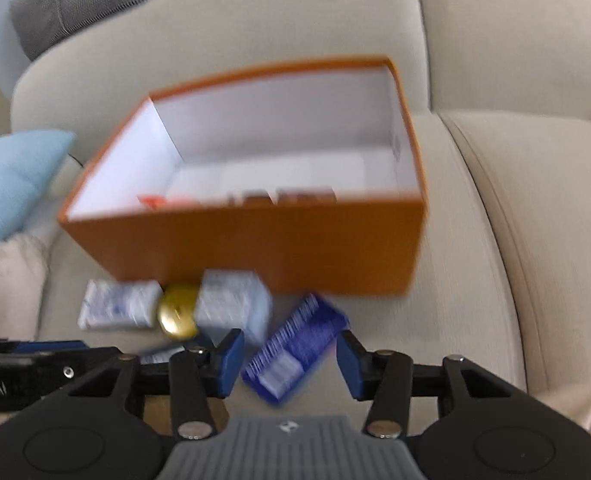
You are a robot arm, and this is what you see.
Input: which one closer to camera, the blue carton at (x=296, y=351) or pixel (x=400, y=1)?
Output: the blue carton at (x=296, y=351)
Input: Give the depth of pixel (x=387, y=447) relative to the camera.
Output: I'd estimate 0.046 metres.
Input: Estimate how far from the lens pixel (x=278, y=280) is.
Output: It's about 0.258 metres away.
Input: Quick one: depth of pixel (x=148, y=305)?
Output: I'd estimate 0.274 metres.
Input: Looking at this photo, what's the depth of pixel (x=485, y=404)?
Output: It's about 0.055 metres away.
